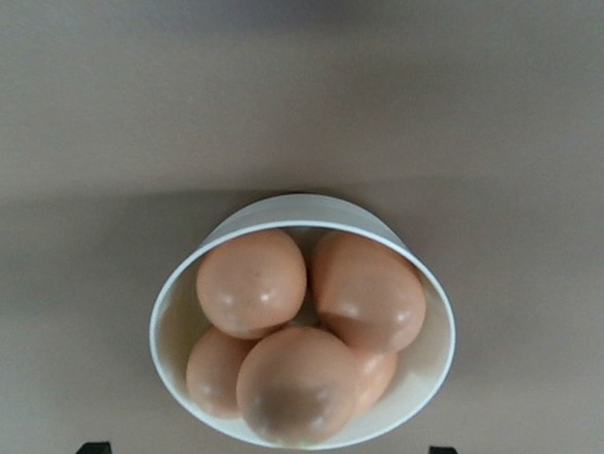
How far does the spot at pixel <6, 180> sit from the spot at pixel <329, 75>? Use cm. 14.3 centimetres
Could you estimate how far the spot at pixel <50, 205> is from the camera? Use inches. 9.2 inches
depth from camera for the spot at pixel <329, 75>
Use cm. 20.8 centimetres
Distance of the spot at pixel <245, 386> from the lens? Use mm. 190 millimetres
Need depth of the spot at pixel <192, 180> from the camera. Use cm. 22.9 centimetres
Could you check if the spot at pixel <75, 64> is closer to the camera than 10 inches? yes
